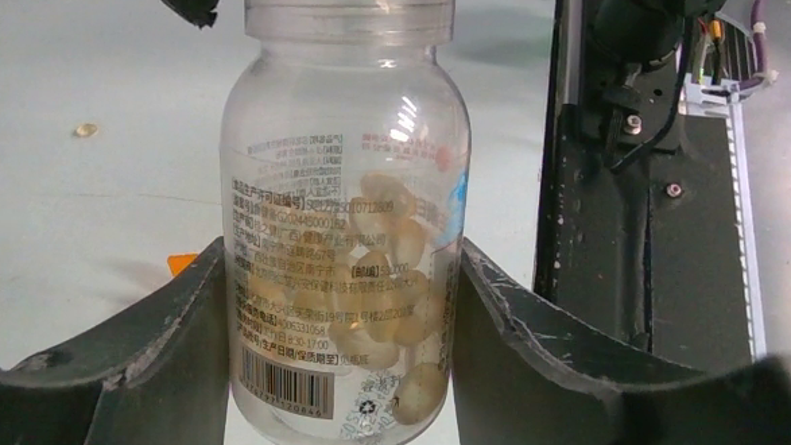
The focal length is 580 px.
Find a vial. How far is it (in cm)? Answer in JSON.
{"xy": [345, 130], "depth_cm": 9.8}
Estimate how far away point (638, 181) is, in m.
0.405
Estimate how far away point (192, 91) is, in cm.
46.2
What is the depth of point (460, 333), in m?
0.124
